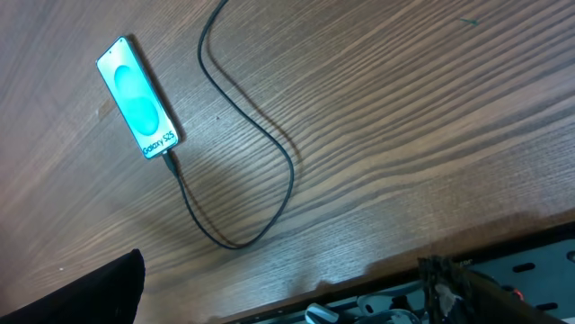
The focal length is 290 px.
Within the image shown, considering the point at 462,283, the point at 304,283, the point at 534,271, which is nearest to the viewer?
the point at 462,283

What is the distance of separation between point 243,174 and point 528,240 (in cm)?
28.5

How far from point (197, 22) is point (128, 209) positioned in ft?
0.971

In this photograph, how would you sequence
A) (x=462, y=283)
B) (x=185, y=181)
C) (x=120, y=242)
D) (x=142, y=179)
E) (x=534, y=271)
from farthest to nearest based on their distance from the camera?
(x=120, y=242) > (x=142, y=179) > (x=185, y=181) > (x=534, y=271) > (x=462, y=283)

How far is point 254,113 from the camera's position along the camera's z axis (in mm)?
324

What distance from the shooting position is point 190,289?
1.453 feet

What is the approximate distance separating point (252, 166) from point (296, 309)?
0.189 metres

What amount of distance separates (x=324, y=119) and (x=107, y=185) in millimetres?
360

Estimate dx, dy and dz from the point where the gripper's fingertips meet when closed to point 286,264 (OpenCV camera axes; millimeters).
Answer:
(2, 94, 270)

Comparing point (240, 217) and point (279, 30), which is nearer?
point (279, 30)

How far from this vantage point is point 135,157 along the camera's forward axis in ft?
1.344

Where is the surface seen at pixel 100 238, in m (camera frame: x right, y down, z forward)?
(-0.314, 0.130, 0.492)

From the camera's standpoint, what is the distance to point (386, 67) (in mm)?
263

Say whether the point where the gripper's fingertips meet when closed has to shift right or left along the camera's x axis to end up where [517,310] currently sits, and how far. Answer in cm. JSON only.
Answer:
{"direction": "right", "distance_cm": 4.9}

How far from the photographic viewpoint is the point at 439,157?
0.878 feet

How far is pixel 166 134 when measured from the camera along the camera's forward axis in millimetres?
368

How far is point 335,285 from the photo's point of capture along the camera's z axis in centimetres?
34.6

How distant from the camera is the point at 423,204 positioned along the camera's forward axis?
284 millimetres

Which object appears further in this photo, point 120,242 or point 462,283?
point 120,242

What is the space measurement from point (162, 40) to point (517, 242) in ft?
1.388

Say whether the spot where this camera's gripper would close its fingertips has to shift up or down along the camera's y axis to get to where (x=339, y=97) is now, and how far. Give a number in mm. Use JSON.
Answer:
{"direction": "up", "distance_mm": 97}

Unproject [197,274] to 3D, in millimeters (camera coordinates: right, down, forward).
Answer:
(-129, 166, 428)

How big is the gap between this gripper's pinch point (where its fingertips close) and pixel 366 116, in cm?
21.7

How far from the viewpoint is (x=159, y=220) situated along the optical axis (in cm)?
42.7

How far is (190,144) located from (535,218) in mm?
364

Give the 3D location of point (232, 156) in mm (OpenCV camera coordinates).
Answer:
(-63, -6, 350)

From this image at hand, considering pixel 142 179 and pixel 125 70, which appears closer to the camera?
pixel 125 70
